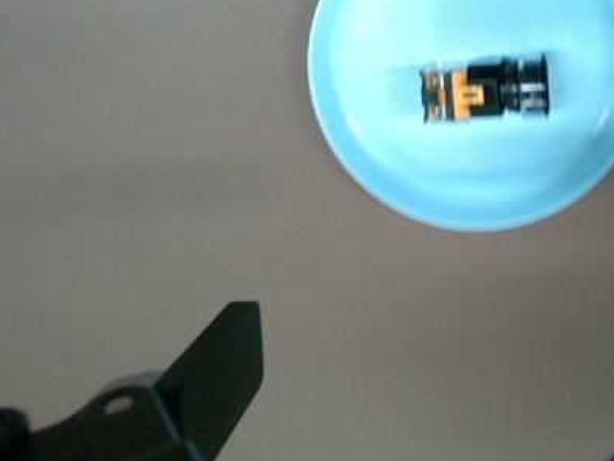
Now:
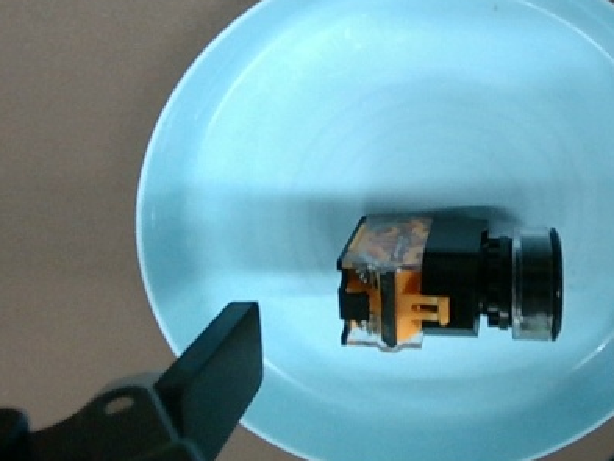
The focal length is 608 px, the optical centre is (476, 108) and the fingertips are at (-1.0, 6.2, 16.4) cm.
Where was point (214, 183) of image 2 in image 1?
[349, 47]
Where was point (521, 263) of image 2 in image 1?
[522, 71]
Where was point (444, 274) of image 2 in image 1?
[479, 75]
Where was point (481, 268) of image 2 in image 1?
[501, 73]
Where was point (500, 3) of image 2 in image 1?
out of view
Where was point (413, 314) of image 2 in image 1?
[463, 99]
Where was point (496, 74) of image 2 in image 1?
out of view
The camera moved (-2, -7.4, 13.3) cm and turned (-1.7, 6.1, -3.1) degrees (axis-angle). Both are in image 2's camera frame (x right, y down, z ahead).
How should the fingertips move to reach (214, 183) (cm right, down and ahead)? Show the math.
Match in image 1: (349, 47)
Lens distortion: small
Without the rotation = (349, 47) rotated by (1.7, -6.1, 3.1) degrees = (283, 18)
Parallax in y = 18 − 183 = -165 px
Pixels from centre = 18 − 108 = -90 px
Depth = (focal length × move down − pixels from centre × move ahead) / parallax = (608 × (-7.4) − (-90) × 13.3) / (-165) = (-4499.2 − (-1197)) / (-165) = -3302.2 / (-165) = 20.0 cm
Right of the camera = (x − centre x) × depth / focal length = (214 − 476) × 20.0 / 608 = -8.6 cm
Down from the camera = (y − centre y) × depth / focal length = (183 − 108) × 20.0 / 608 = 2.5 cm
Offset = (right, down, depth) − fingertips = (-8.6, 2.5, 20.0) − (-1.0, 6.2, 16.4) = (-7.6, -3.7, 3.6) cm
Would the fingertips close on that exact spot? no
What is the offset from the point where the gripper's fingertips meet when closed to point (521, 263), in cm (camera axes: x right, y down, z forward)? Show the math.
Match in image 1: (522, 71)
Lens distortion: small
Without the rotation = (522, 71) rotated by (1.7, -6.1, 3.1) degrees = (460, 54)
Parallax in y = 54 − 263 = -209 px
Pixels from centre = 54 − 108 = -54 px
Depth = (focal length × move down − pixels from centre × move ahead) / parallax = (608 × (-7.4) − (-54) × 13.3) / (-209) = (-4499.2 − (-718.2)) / (-209) = -3781 / (-209) = 18.1 cm
Right of the camera = (x − centre x) × depth / focal length = (521 − 476) × 18.1 / 608 = 1.3 cm
Down from the camera = (y − centre y) × depth / focal length = (263 − 108) × 18.1 / 608 = 4.6 cm
Offset = (right, down, depth) − fingertips = (1.3, 4.6, 18.1) − (-1.0, 6.2, 16.4) = (2.3, -1.6, 1.7) cm
Would the fingertips close on that exact spot? no
